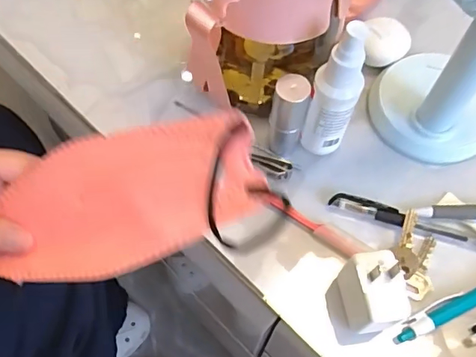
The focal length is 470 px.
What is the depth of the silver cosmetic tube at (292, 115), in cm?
35.9
